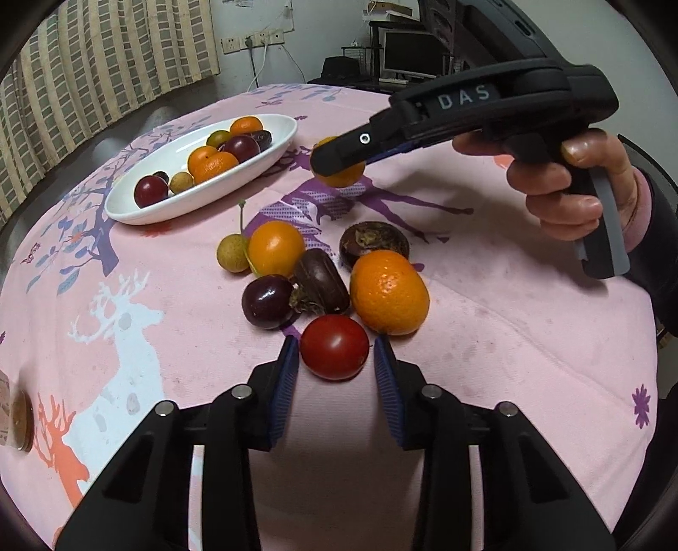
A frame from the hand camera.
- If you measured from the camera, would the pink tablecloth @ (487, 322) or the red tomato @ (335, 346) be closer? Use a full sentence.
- Measured from the camera, the closer of the pink tablecloth @ (487, 322) and the red tomato @ (335, 346) is the red tomato.
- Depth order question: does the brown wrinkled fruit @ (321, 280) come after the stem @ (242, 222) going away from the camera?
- No.
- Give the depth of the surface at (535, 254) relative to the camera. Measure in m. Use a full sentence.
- Measured from the camera, the surface at (535, 254) is 0.157 m away.
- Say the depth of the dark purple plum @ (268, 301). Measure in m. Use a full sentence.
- The distance from the camera to the dark purple plum @ (268, 301) is 0.123 m.
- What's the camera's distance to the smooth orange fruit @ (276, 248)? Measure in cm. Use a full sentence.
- The distance between the lens and the smooth orange fruit @ (276, 248) is 14.1 cm.
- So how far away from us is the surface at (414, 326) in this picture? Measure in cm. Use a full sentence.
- The surface at (414, 326) appears at a camera distance of 11.1 cm.
